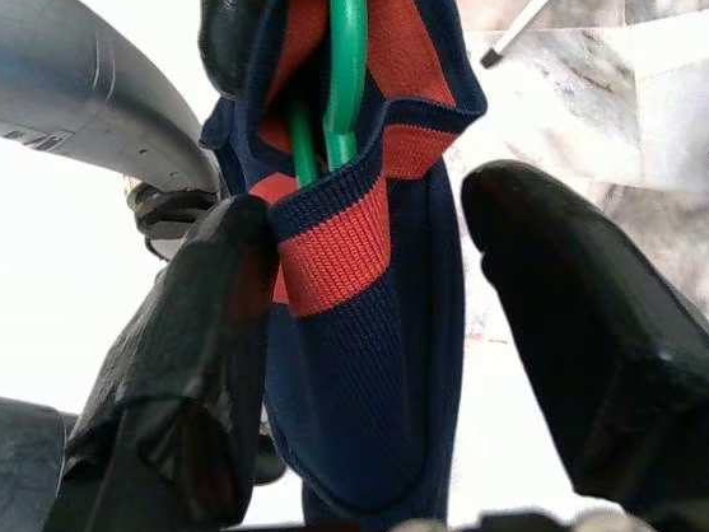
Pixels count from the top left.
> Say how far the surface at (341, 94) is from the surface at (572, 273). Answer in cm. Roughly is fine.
Estimated: 5 centimetres.
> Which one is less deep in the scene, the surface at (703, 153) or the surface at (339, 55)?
I'd say the surface at (339, 55).
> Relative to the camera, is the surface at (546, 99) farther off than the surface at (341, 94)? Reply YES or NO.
YES.
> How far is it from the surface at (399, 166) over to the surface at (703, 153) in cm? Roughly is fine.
roughly 103 centimetres
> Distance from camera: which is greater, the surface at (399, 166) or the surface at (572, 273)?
It would be the surface at (399, 166).
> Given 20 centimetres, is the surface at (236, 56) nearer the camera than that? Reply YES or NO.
YES.
